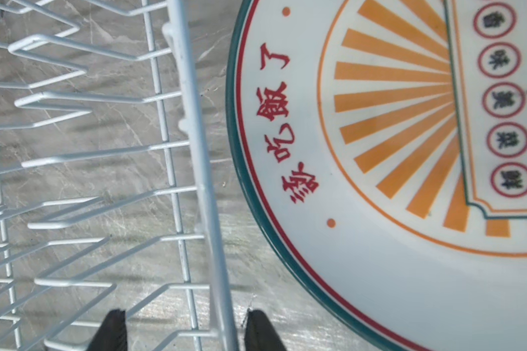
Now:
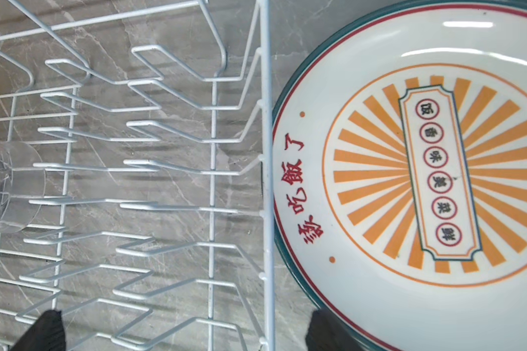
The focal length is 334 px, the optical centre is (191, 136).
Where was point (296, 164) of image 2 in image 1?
[279, 90]
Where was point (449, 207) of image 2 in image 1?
[517, 139]
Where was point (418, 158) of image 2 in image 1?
[469, 65]
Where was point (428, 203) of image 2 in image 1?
[481, 134]
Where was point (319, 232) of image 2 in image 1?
[312, 186]
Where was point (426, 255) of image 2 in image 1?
[472, 211]
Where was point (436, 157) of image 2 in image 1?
[500, 60]
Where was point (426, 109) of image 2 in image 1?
out of view
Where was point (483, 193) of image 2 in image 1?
out of view
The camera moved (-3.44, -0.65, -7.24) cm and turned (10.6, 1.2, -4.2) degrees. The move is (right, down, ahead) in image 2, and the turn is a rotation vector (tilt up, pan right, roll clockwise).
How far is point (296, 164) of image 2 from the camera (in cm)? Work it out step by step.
In image 1: (279, 90)
Lens distortion: small
Corrected for the turn = (279, 90) rotated by (-10.6, -1.2, 4.2) degrees = (272, 158)
Shift in x = 272 - 296 = -24 px
Pixels from centre = 272 - 191 = 81 px
Depth = (focal length * move right - pixels from centre * move ahead) / shift = (334 * (-3.44) - 81 * (-7.24)) / (-24) = (-1148.96 - (-586.44)) / (-24) = -562.52 / (-24) = 23.4 cm
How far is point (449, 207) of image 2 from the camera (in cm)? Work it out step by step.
In image 1: (517, 139)
Lens distortion: small
Corrected for the turn = (517, 139) rotated by (-10.6, -1.2, 4.2) degrees = (508, 225)
Shift in x = 508 - 449 = 59 px
Pixels from centre = 508 - 191 = 317 px
Depth = (focal length * move right - pixels from centre * move ahead) / shift = (334 * (-3.44) - 317 * (-7.24)) / 59 = (-1148.96 - (-2295.08)) / 59 = 1146.12 / 59 = 19.4 cm
